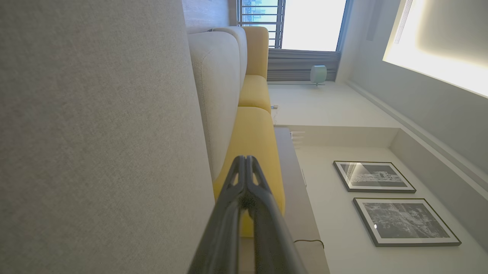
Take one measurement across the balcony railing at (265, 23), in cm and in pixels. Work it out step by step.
True size: about 84.8 cm
Edge pixels: (238, 23), (283, 24)
Apparent size = sqrt((283 - 238)^2 + (24 - 23)^2) = 45 px
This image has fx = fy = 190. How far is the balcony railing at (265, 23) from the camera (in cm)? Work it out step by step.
Distance = focal length * true size / apparent size = 190 * 84.8 / 45 = 358.0 cm
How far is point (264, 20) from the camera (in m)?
3.428
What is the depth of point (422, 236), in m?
1.282
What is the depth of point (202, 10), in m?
1.657
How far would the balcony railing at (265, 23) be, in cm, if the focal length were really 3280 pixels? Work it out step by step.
Distance = focal length * true size / apparent size = 3280 * 84.8 / 45 = 6181.0 cm
